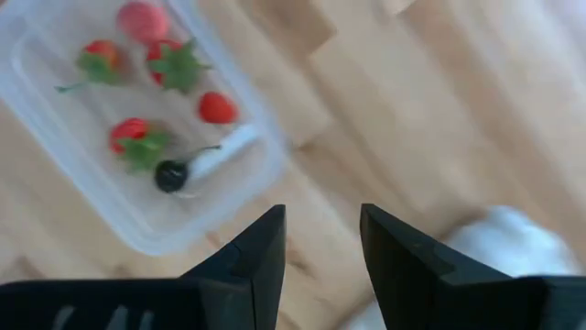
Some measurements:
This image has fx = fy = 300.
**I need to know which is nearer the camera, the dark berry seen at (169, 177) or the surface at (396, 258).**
the surface at (396, 258)

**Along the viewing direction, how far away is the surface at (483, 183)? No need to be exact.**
245 millimeters

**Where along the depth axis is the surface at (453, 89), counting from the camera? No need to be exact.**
235 millimeters

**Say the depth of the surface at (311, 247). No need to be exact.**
248 millimeters

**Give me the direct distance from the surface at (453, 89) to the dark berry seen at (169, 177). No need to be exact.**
229 millimeters

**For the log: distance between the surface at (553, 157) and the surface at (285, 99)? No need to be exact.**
225 millimeters

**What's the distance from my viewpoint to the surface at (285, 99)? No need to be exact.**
233 millimeters

